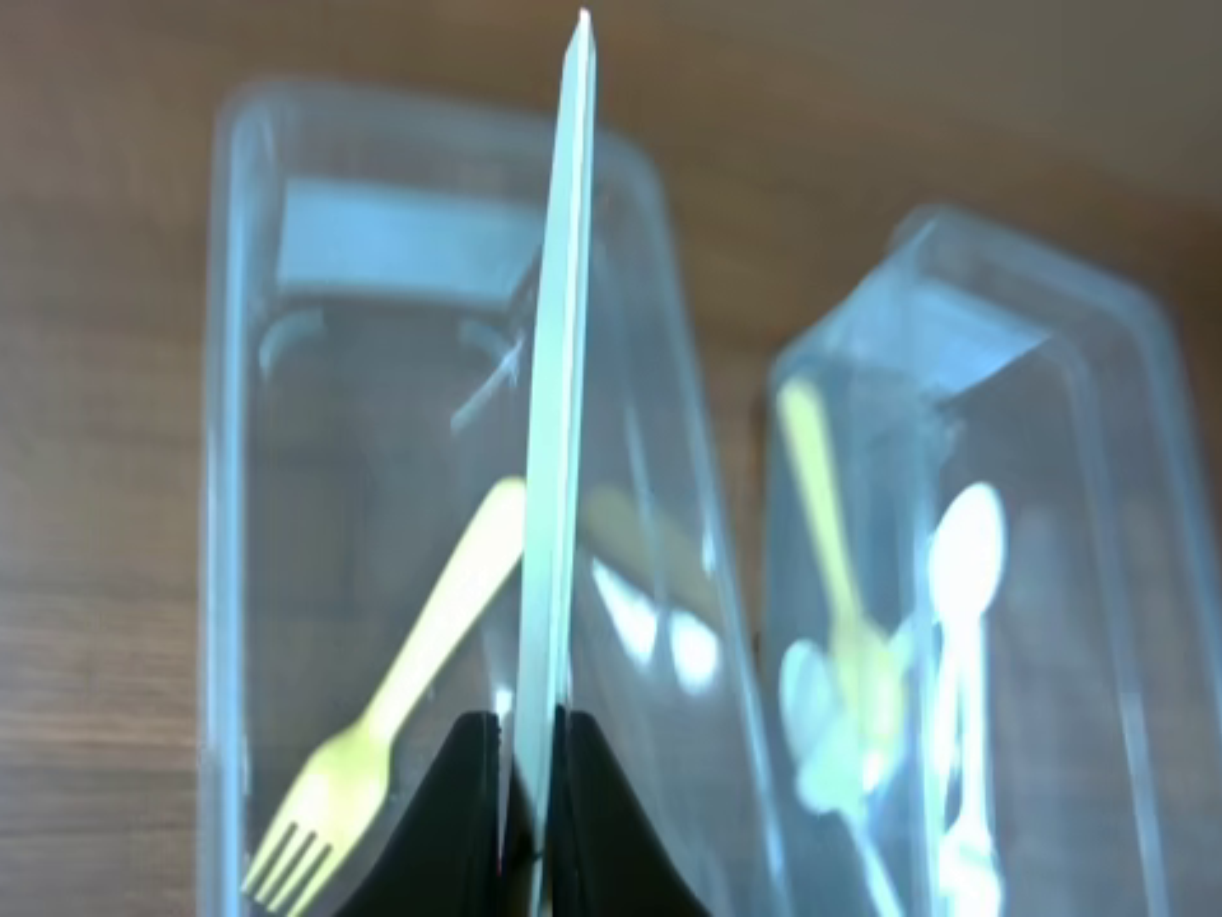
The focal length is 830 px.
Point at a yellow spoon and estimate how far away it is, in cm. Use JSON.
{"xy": [869, 666], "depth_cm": 34.4}
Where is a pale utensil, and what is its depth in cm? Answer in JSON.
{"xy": [337, 793], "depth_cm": 26.1}
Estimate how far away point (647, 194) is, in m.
0.267
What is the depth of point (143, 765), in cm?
24.8
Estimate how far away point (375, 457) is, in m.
0.306
